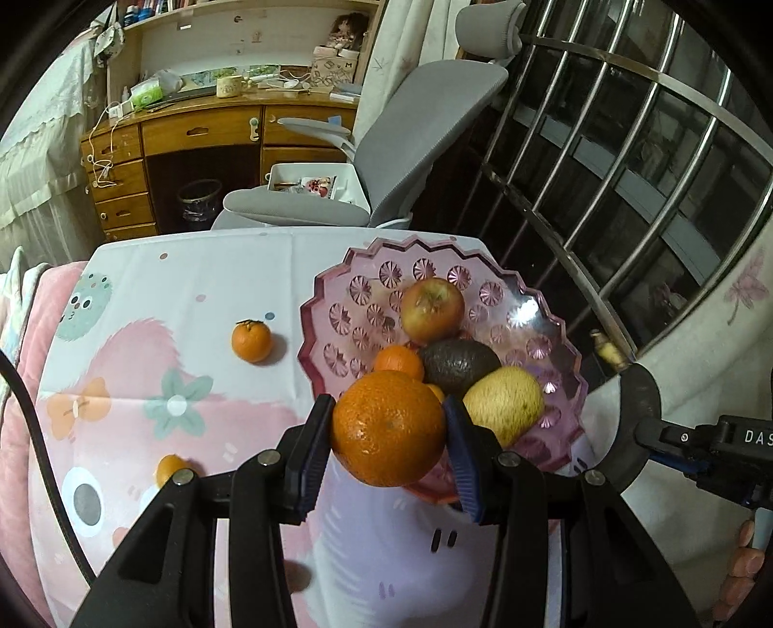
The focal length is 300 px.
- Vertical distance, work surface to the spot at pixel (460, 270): 0.050 m
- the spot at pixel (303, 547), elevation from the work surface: 0.000 m
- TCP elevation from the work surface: 0.130 m
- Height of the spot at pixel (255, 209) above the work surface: 0.018 m
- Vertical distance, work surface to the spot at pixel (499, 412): 0.076 m
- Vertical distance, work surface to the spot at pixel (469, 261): 0.060 m
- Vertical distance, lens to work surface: 0.251 m
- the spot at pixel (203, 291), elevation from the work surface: 0.000 m
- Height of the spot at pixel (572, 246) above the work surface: 0.069 m
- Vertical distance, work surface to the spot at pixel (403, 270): 0.045 m
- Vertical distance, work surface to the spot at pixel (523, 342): 0.033 m
